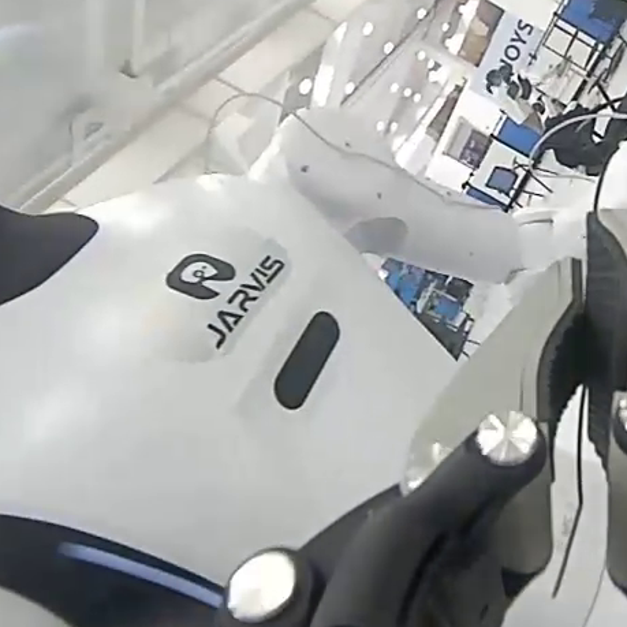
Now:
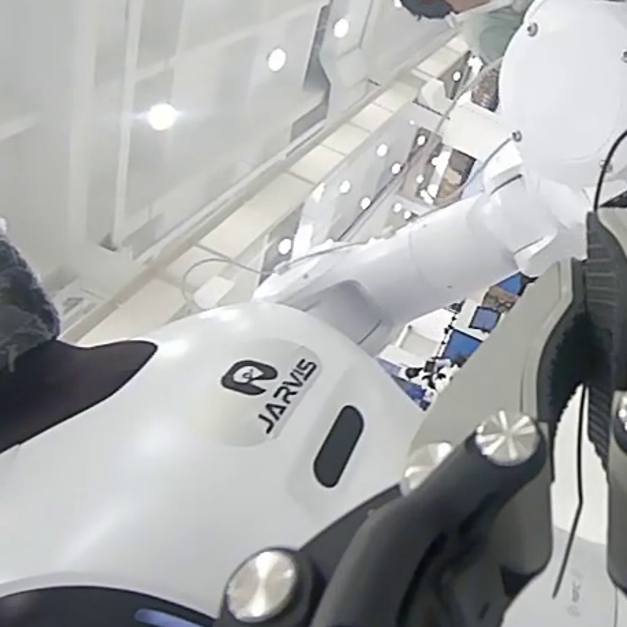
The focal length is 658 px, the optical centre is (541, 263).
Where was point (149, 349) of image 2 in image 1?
[90, 228]
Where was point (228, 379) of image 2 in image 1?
[175, 277]
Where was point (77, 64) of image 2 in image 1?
out of view
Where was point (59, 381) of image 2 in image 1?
out of view
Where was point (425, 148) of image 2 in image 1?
out of view
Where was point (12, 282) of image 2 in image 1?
out of view
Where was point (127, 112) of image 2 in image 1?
out of view
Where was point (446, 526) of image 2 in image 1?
on the gripper
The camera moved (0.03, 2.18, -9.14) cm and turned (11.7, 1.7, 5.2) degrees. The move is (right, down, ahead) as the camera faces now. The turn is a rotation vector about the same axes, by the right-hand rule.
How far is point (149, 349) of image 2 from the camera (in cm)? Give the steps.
Match in image 1: (90, 228)
Lens distortion: too large to triangulate
Depth by eye: about 48.0 cm
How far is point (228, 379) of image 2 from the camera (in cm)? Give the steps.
Match in image 1: (175, 277)
Lens distortion: too large to triangulate
Depth by eye: about 44.6 cm
